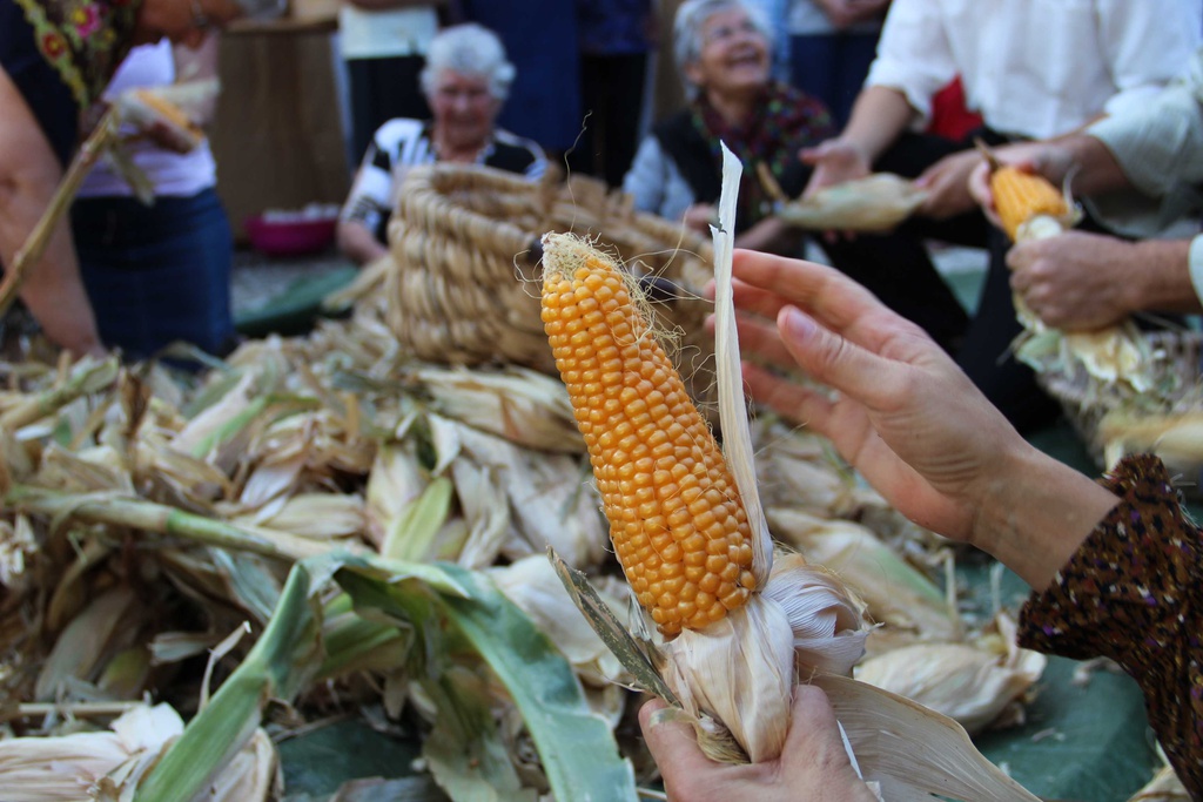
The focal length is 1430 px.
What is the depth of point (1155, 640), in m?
1.058
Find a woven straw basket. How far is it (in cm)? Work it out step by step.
Pixel: (501, 269)
Edge pixels: (392, 255), (712, 271)
Size in pixels = √((712 - 392)² + (271 - 255)²) = 320 px
Real size ≈ 38.0 cm
Distance from the camera = focal length × real size / size in pixels = 1430 × 38.0 / 320 = 169.8 cm
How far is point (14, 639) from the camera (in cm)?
137.1
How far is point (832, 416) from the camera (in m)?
1.263
